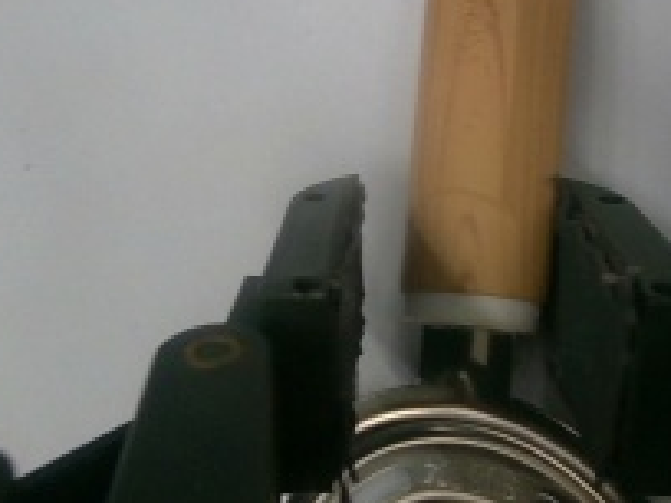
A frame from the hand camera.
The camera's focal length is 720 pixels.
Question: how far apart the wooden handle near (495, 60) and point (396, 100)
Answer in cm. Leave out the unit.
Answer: 2.2

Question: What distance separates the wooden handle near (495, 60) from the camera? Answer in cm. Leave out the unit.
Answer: 10.4

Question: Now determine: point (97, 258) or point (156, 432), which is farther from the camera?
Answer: point (97, 258)

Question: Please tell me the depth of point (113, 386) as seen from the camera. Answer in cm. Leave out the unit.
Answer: 13.4

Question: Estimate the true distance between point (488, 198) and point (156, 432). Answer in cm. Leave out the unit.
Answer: 4.8

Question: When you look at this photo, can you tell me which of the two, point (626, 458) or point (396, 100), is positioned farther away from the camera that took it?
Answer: point (396, 100)

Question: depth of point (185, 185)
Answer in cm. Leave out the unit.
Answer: 13.3

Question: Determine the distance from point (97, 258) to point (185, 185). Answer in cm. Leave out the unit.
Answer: 2.2

